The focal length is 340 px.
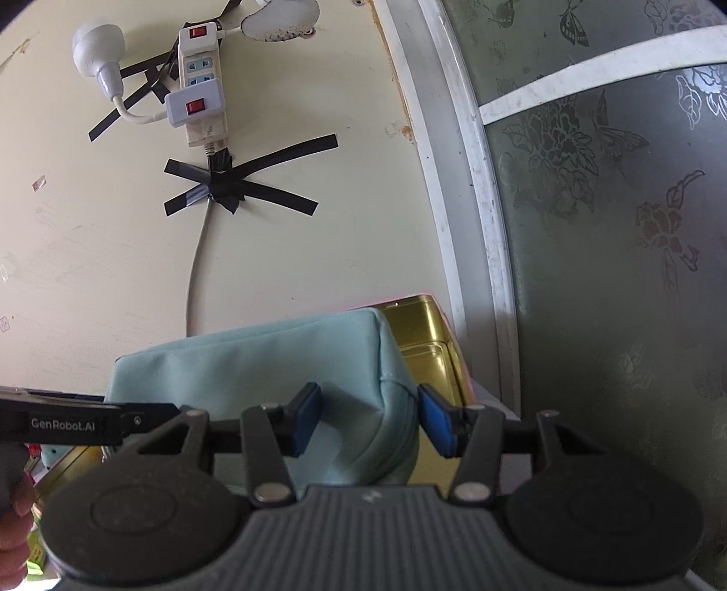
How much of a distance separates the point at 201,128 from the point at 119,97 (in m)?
0.125

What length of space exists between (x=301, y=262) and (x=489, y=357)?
29.1cm

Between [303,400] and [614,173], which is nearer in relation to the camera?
[303,400]

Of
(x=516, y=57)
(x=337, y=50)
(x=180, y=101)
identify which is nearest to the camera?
(x=516, y=57)

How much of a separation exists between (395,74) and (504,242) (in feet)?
0.887

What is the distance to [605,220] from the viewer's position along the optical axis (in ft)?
0.723

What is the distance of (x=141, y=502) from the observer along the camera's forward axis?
4.5cm

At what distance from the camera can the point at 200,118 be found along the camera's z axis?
30.8 centimetres

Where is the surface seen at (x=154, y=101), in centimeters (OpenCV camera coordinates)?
(-29.2, -28.5, 31.6)

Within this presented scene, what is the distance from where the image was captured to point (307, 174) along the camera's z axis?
392 mm

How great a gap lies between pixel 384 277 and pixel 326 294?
0.260 feet

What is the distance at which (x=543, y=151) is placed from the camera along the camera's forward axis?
262 millimetres

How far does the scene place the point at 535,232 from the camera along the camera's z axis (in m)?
0.323

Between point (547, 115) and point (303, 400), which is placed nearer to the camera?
point (303, 400)

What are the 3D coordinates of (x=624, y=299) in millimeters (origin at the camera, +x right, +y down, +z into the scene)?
(211, -12, 225)

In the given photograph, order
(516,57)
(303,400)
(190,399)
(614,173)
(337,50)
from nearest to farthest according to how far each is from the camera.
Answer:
(303,400), (190,399), (614,173), (516,57), (337,50)

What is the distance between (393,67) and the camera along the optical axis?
0.373 metres

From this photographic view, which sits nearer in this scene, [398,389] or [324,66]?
[398,389]

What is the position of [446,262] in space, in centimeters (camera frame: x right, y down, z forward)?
(10.0, -6.9, 44.6)

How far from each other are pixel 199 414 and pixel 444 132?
403 mm

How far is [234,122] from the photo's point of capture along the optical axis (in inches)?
13.89

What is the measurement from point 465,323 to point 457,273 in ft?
0.232

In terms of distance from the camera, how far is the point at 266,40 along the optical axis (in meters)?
0.219
